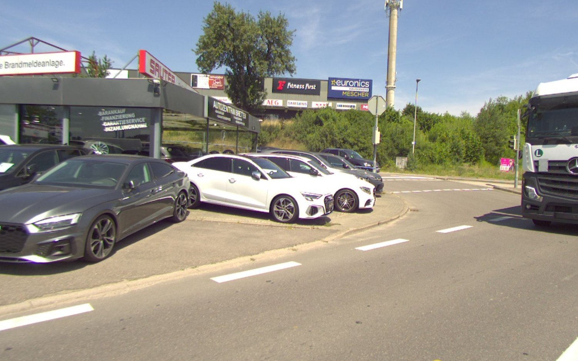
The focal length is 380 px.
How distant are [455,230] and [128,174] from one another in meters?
7.27

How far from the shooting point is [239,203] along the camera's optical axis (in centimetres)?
929

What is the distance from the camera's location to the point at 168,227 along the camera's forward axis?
7894 mm

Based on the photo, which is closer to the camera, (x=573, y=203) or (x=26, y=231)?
(x=26, y=231)

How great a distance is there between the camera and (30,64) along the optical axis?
44.6 ft

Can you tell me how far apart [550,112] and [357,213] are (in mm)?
5990

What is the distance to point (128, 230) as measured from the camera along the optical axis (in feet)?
20.3

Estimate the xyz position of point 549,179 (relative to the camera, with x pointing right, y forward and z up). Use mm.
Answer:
(6304, 9106, 15)

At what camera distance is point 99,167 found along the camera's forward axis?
7.37m

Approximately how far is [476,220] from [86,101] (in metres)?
11.6

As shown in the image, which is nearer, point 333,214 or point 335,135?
point 333,214

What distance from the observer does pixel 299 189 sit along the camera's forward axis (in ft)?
29.0

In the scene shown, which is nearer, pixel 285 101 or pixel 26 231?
pixel 26 231

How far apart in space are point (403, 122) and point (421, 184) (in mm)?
20930

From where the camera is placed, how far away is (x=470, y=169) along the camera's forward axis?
37.7 meters

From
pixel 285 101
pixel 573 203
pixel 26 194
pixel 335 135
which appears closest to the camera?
pixel 26 194

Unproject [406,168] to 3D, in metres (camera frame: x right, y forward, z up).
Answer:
(11.50, 37.25, 1.11)

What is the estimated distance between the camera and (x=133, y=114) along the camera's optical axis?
35.9ft

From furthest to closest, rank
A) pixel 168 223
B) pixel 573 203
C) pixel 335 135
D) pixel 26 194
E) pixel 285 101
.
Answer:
pixel 285 101 → pixel 335 135 → pixel 573 203 → pixel 168 223 → pixel 26 194

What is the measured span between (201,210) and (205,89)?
170ft

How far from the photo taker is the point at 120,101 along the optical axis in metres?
10.8

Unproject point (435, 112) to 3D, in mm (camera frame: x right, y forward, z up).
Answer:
(19532, 50290, 8654)

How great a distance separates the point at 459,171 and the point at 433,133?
9236mm
